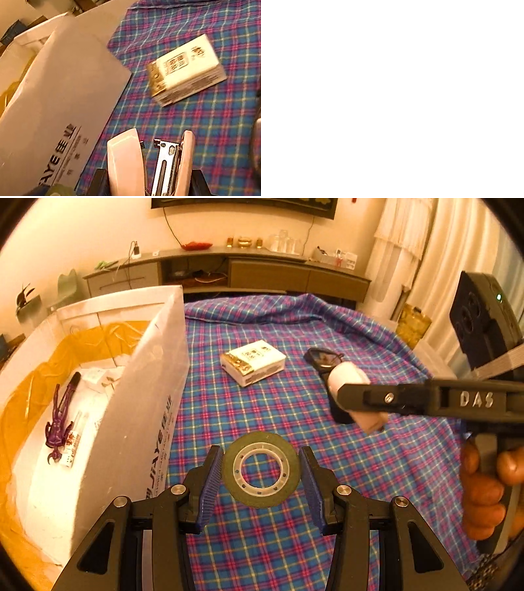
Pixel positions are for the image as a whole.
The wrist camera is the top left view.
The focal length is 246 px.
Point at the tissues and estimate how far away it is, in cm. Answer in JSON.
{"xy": [188, 70], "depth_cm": 22.7}
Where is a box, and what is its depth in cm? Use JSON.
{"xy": [68, 98], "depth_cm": 24.8}
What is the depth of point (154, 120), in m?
0.255
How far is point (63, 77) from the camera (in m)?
0.241
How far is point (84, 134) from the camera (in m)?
0.268
